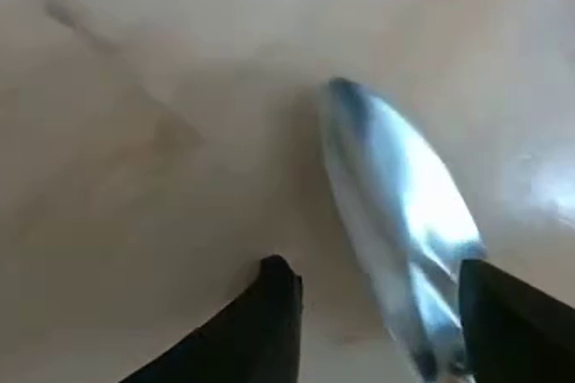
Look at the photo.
**To push the silver blade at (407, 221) off the nearer of the photo's left and right edges, which side of it do I poke, right or left?**
left

**Turn this picture through a half turn: is the silver blade then on the left or right of it?**
left

